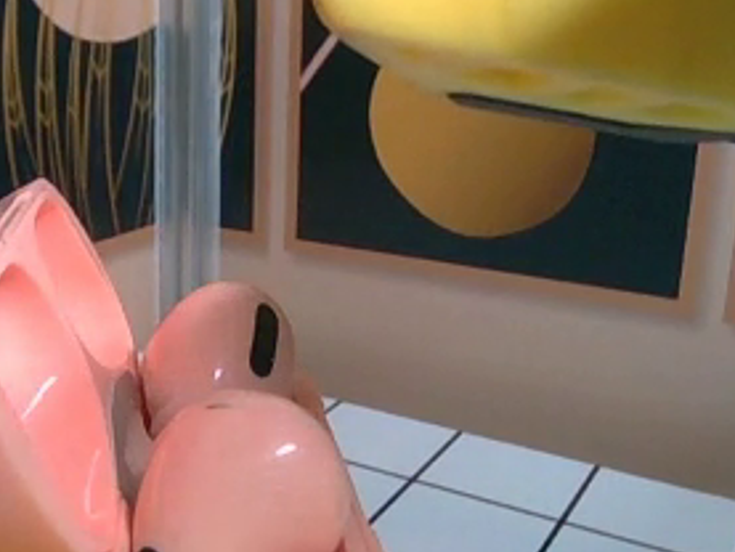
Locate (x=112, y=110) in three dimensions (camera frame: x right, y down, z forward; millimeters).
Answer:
(-208, -136, 840)

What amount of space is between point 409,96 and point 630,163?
0.567 feet

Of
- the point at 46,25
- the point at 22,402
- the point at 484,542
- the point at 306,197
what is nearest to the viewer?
the point at 22,402

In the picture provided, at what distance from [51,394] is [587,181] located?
74.9 cm

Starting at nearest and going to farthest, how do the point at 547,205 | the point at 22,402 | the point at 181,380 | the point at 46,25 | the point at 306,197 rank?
the point at 22,402 < the point at 181,380 < the point at 46,25 < the point at 547,205 < the point at 306,197

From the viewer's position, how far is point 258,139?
901mm

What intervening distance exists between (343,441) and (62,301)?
2.290 ft

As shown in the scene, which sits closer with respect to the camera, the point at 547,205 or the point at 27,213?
the point at 27,213

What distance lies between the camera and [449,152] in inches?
32.76

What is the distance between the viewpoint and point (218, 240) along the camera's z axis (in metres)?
0.936

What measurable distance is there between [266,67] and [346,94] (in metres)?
0.076

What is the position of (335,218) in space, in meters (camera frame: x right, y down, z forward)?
(-0.028, -0.048, 0.887)

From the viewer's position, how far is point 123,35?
0.836 metres

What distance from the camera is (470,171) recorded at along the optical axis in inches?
32.69

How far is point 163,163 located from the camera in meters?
0.911

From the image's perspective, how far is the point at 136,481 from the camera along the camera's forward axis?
0.076 metres

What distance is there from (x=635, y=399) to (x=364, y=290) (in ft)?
0.745

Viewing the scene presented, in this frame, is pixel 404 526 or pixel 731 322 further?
pixel 731 322

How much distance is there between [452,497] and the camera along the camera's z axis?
706 mm

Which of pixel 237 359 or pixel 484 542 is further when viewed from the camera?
pixel 484 542

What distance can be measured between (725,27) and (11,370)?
3.29 inches

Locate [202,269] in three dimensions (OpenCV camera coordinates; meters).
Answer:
(-0.149, -0.006, 0.939)

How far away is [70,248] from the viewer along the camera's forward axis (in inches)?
3.69
